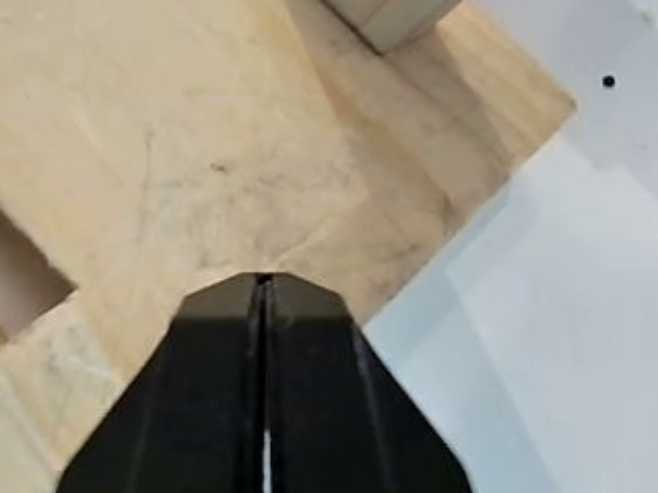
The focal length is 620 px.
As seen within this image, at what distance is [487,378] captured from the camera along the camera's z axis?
133 millimetres

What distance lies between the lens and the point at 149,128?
109 mm

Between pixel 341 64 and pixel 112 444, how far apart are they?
0.093 metres

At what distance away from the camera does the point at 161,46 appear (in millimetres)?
116

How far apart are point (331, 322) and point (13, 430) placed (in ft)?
0.155

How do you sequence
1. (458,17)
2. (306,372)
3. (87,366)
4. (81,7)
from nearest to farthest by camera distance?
1. (306,372)
2. (87,366)
3. (81,7)
4. (458,17)

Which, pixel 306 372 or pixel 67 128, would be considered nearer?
pixel 306 372

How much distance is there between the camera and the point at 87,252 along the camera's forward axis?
0.097 m

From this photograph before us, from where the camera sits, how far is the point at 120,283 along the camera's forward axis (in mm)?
98

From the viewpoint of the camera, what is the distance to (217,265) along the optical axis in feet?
0.350

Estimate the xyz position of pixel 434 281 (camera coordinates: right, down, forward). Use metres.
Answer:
(0.022, 0.007, 0.135)

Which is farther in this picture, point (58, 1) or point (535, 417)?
point (535, 417)

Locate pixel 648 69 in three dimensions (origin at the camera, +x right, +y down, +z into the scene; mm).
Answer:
(92, -52, 196)

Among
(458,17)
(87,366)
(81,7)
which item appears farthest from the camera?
(458,17)

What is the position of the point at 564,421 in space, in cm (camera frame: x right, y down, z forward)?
(4.8, 3.6, 13.5)

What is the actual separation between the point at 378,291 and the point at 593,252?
0.068 metres

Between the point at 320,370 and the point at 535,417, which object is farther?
the point at 535,417

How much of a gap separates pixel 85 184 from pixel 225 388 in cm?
5.0

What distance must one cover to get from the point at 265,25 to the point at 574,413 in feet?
0.337

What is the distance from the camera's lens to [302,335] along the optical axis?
0.079m

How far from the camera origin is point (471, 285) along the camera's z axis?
0.461ft

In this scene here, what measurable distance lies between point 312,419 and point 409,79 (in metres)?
0.091

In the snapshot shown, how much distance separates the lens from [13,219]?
9.6 centimetres
